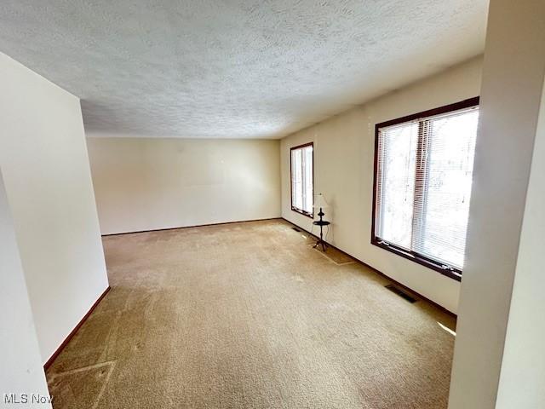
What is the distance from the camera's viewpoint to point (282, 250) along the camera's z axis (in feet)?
13.6

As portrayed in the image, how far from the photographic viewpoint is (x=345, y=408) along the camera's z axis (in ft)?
4.53

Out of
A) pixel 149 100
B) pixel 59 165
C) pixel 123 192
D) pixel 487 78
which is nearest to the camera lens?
pixel 487 78

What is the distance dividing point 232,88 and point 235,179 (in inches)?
158

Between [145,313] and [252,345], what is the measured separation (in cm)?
125

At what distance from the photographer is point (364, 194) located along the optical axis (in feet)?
10.6

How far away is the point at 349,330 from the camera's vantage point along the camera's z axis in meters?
2.05

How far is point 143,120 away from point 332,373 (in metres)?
4.10

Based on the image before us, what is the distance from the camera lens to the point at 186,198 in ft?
19.6

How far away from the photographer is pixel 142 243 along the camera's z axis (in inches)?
188

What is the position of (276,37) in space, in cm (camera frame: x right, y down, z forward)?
(2, -106, 145)

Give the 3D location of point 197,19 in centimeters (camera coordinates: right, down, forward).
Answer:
(-41, -102, 127)

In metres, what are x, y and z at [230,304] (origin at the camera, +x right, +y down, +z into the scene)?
(-0.46, 1.08, 2.49)

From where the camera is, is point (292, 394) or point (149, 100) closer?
point (292, 394)

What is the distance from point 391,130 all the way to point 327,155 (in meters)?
1.43

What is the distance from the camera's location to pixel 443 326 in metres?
2.06

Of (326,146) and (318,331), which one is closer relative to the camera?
(318,331)

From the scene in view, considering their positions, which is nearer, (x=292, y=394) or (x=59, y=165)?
(x=292, y=394)

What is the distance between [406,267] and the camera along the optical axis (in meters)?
2.65

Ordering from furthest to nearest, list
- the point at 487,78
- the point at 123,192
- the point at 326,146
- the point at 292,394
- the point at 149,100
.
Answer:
the point at 123,192
the point at 326,146
the point at 149,100
the point at 292,394
the point at 487,78

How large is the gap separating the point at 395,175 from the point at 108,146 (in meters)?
5.90

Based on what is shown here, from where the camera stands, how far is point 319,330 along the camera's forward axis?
2.06 meters

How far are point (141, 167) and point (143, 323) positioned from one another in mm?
4336
